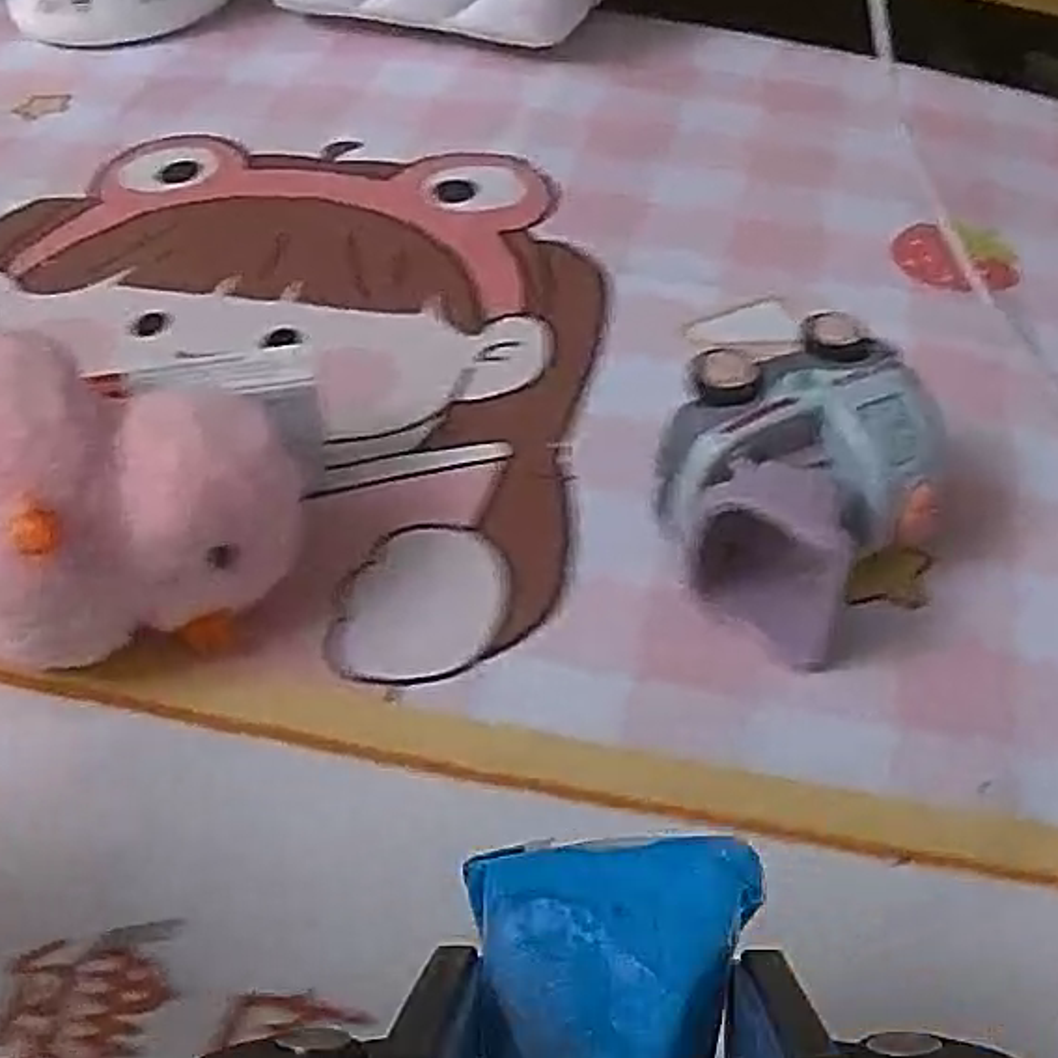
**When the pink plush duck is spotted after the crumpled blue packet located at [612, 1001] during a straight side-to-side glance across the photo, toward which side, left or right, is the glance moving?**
Left

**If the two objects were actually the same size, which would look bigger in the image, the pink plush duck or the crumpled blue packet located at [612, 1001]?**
The crumpled blue packet

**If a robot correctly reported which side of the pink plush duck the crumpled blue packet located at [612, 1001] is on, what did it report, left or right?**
Right

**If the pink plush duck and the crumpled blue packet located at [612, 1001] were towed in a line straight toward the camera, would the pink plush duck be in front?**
No

